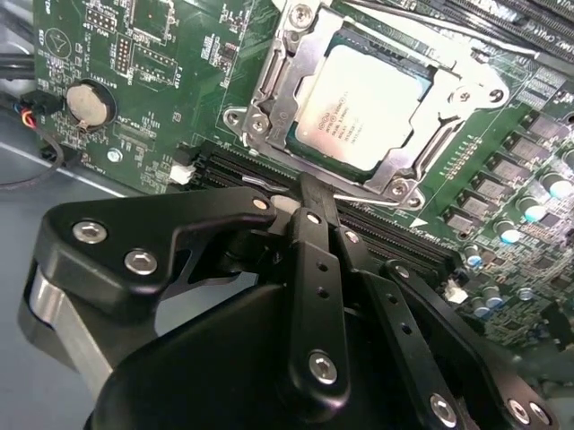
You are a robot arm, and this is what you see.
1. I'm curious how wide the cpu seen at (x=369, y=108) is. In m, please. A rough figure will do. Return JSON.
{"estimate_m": 0.04}
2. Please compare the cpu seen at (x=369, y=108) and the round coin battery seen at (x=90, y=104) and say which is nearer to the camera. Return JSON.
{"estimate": "cpu"}
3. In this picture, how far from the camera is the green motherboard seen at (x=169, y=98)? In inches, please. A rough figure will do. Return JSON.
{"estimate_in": 7}
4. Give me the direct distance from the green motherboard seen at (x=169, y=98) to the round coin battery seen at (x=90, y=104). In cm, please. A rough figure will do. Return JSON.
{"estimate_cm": 4}
